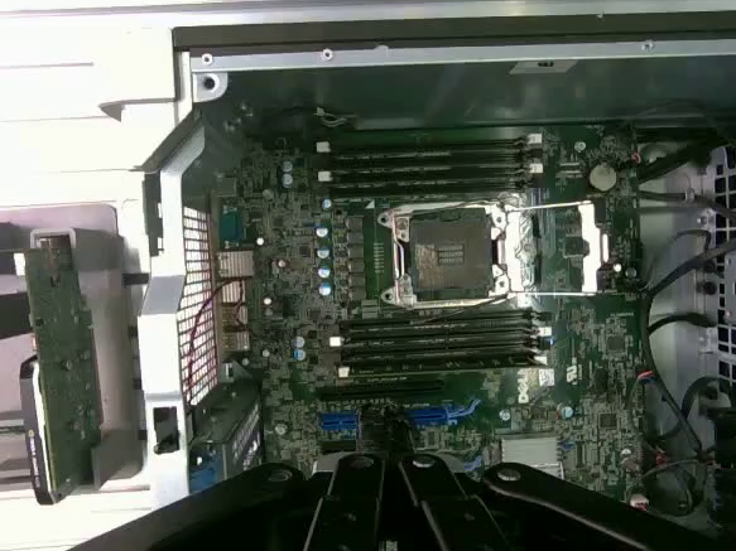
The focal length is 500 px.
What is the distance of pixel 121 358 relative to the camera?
1.209 ft

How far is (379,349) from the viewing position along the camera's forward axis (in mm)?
357

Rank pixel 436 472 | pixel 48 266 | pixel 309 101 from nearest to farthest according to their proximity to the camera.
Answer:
1. pixel 436 472
2. pixel 309 101
3. pixel 48 266

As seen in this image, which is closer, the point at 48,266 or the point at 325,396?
the point at 48,266

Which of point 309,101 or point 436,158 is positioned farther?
point 436,158

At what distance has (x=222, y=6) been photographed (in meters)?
0.365

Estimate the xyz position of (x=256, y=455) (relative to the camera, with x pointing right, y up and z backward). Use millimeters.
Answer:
(-75, -122, -335)

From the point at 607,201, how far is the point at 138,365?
1.212 ft

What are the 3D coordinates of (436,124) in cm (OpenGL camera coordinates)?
(4.8, 10.7, -35.1)

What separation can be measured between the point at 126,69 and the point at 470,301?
0.257 meters

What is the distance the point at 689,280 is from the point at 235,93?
0.357 m

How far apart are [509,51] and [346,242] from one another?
180 mm

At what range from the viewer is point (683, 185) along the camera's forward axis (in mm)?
382

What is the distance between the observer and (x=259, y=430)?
1.136ft

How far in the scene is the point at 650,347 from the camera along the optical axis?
1.201 ft

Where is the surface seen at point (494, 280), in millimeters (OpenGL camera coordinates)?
(91, -4, -359)

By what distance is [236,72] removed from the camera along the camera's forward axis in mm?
207

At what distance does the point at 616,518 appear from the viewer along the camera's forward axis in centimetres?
8.7

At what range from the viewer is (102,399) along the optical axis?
36.5 cm

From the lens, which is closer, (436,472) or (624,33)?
(436,472)

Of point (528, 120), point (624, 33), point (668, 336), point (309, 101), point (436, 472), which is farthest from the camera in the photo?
point (668, 336)

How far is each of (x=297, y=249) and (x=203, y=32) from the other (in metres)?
0.175

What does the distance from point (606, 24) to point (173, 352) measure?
22.8 centimetres
